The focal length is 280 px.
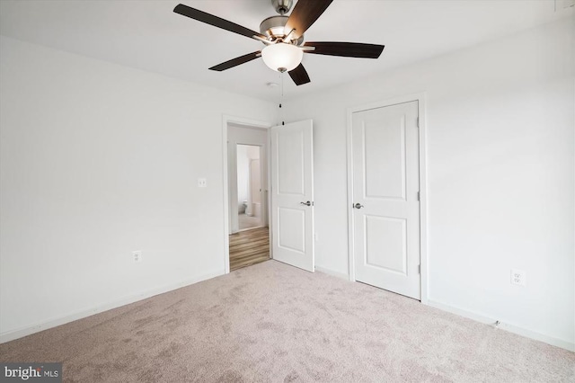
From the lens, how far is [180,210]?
127 inches

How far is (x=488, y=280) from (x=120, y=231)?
11.4 ft

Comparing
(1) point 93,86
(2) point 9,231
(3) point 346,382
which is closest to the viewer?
(3) point 346,382

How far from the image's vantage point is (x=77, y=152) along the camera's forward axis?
2.53 m

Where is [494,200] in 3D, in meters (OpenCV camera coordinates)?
(1.76, 0.08, 2.33)

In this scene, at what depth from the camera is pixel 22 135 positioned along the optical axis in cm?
226

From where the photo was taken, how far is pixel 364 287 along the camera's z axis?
10.4ft

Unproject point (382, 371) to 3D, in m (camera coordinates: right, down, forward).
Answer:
(0.62, 1.18, 1.80)

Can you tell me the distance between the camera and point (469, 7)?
186cm

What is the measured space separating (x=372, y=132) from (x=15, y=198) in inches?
132

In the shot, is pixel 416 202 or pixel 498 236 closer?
pixel 498 236

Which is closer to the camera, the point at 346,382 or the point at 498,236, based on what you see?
the point at 346,382

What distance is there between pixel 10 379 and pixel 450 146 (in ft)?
12.4

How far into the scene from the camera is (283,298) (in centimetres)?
290

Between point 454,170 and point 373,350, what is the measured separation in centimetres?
171

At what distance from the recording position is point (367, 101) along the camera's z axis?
10.3 feet

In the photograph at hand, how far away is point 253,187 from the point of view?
8.58 meters

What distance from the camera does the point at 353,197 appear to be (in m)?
3.31

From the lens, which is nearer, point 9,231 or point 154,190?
point 9,231

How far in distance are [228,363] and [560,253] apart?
2.56 meters

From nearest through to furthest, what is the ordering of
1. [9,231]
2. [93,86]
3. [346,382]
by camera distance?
[346,382] → [9,231] → [93,86]

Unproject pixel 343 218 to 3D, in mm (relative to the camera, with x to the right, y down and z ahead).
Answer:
(701, 342, 3436)

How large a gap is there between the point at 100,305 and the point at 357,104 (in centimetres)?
343
